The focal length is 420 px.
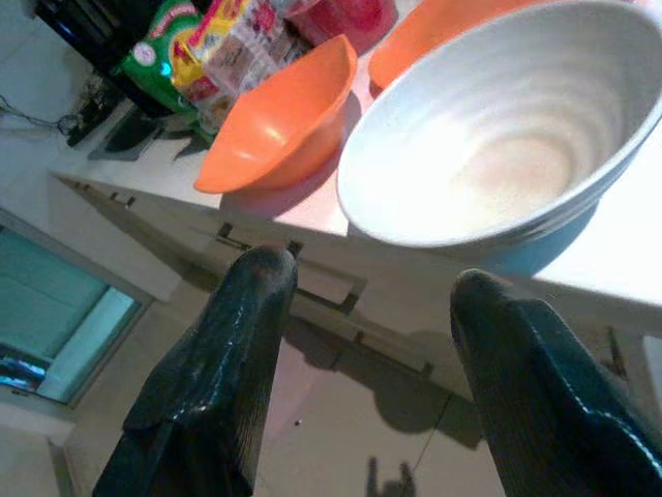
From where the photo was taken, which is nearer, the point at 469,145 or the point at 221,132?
the point at 469,145

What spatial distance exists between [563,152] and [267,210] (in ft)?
0.882

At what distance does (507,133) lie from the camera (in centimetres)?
27.1

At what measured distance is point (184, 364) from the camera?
0.199ft

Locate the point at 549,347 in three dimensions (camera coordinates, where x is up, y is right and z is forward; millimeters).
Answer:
(-15, 33, 64)

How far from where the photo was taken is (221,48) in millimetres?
473

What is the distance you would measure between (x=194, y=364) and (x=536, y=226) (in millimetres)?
155

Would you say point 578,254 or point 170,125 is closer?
point 578,254

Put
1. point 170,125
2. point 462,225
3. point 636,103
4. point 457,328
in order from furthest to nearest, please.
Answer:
point 170,125, point 462,225, point 636,103, point 457,328

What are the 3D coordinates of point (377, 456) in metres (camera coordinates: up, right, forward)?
(-0.475, 0.093, 0.964)

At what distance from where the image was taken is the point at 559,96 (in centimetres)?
23.6

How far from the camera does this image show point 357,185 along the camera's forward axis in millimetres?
251

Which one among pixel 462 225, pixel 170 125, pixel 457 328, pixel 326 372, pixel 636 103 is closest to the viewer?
pixel 457 328

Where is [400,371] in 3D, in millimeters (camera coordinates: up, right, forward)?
(-299, 159, 1035)

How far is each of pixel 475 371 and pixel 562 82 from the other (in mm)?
211

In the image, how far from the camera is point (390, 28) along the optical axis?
502mm

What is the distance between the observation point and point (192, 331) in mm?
67

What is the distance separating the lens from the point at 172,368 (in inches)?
2.41

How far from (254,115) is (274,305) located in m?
0.430

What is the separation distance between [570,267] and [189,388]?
0.666ft

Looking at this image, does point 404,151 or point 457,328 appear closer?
point 457,328

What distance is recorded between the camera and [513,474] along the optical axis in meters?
0.070

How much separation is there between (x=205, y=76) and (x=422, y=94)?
301 millimetres
